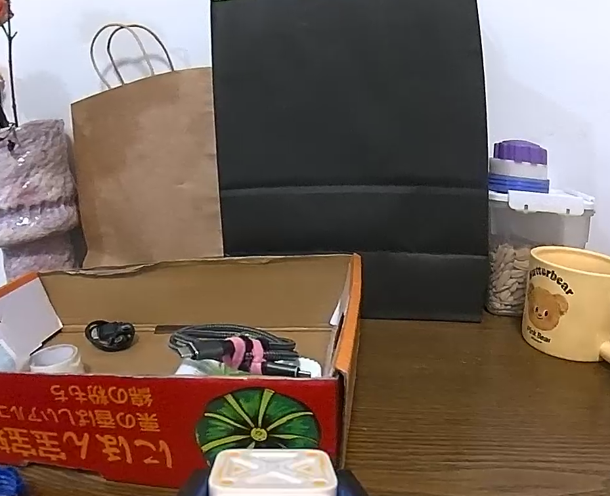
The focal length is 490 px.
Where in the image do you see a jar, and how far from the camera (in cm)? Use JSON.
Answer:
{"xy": [534, 232], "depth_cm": 43.2}

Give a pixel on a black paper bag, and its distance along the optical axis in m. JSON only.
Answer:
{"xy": [347, 140], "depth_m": 0.445}

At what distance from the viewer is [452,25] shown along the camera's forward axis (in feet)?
1.318

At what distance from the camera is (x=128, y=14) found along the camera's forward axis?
563 millimetres

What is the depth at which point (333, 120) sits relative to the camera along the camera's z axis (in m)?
0.444

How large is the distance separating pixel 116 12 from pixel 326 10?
1.020ft

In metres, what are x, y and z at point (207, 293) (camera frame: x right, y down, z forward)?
(-0.090, 0.041, 0.443)

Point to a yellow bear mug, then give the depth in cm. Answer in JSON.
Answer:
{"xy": [580, 311], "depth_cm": 34.8}

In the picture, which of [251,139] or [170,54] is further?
[170,54]

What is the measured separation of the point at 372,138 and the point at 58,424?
347 millimetres

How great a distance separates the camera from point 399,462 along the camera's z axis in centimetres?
24.7

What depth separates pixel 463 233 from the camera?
0.437 meters

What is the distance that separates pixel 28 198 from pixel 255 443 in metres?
0.465

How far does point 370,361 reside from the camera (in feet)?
1.231

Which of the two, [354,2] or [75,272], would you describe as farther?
[75,272]

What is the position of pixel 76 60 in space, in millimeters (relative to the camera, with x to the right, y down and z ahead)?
(-301, -276, 589)

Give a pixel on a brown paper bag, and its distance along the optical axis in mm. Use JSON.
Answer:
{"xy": [147, 167], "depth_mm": 533}

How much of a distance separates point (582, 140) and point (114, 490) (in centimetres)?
57.9

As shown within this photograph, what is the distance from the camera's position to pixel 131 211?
545 mm

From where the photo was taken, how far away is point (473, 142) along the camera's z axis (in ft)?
1.373

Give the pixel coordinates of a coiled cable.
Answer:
[232,347]

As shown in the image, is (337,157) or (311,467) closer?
(311,467)
